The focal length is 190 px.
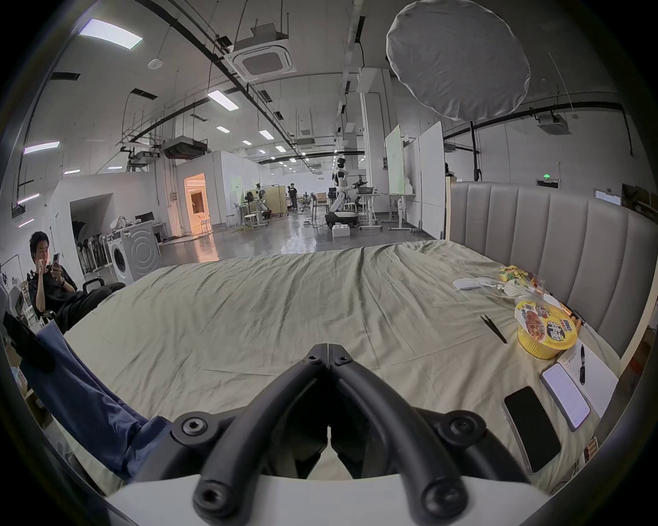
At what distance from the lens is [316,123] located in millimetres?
6507

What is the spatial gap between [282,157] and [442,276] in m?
7.749

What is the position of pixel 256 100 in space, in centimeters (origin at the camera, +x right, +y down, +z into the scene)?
(-221.8, -494.7, 424.4)

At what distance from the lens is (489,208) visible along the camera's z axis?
647 mm

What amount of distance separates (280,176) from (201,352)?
766.8cm

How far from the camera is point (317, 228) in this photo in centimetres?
457.6

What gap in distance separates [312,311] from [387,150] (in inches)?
181.94

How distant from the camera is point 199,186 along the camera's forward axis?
5.991 m

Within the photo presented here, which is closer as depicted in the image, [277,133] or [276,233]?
[276,233]

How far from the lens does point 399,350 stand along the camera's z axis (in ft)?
1.135

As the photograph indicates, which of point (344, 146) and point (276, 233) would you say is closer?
point (276, 233)

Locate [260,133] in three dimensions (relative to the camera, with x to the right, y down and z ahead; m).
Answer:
(-2.652, -5.042, 6.157)

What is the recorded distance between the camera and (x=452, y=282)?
0.561m

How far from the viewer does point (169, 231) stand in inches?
218.61

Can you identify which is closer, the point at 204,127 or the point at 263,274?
the point at 263,274

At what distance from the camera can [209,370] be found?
0.996 ft

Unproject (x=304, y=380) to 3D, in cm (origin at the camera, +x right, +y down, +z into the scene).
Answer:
(-1.1, 5.0, 7.3)

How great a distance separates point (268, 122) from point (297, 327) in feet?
25.762

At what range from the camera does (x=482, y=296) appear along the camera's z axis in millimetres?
458

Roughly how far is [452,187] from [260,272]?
3.604ft

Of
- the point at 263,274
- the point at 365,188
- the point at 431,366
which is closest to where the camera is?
the point at 431,366

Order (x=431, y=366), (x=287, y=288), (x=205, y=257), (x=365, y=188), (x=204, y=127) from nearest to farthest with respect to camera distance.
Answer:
(x=431, y=366)
(x=287, y=288)
(x=205, y=257)
(x=365, y=188)
(x=204, y=127)

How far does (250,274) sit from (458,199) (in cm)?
111.4
